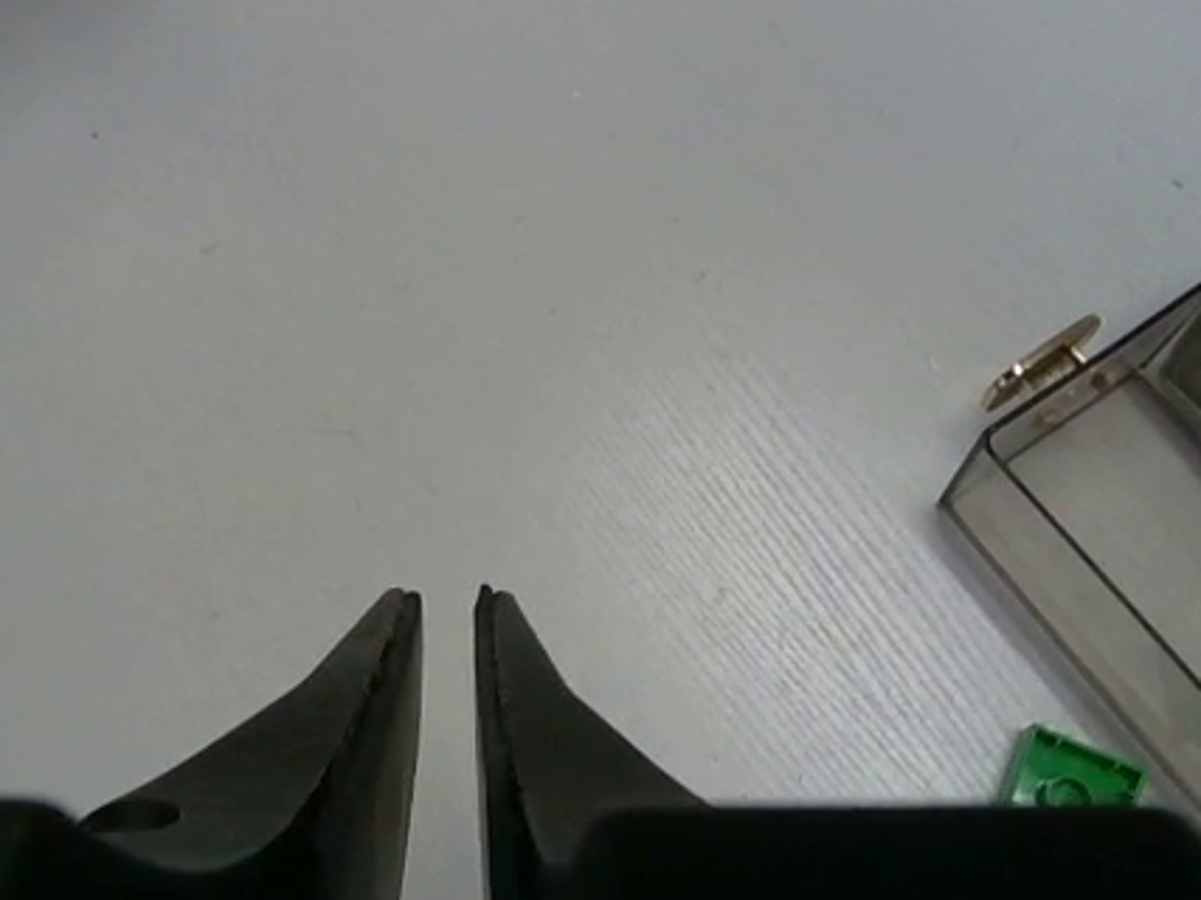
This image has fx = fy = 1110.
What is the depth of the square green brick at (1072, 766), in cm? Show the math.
Physical size: about 3.4 cm
Endpoints: (1011, 766), (1137, 766)
Apparent size = 1137 - 1011 = 126 px
Distance = focal length * physical size / apparent size = 1110 * 3.4 / 126 = 30.0 cm
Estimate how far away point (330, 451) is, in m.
0.394
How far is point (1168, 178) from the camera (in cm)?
36.4
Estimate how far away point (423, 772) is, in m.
0.356
